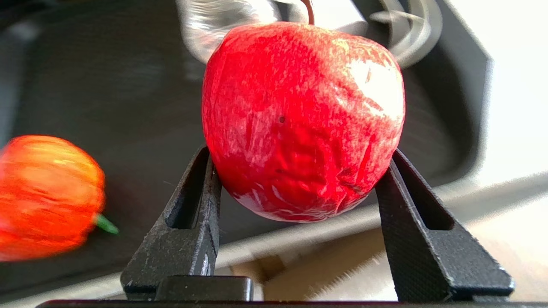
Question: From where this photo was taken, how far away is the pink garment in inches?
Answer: no pink garment in view

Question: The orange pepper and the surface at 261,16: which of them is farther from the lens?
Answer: surface at 261,16

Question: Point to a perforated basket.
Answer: perforated basket not found

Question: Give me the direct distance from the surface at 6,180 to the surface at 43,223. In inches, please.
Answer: 1.2

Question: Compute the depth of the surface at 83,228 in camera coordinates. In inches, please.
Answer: 6.9

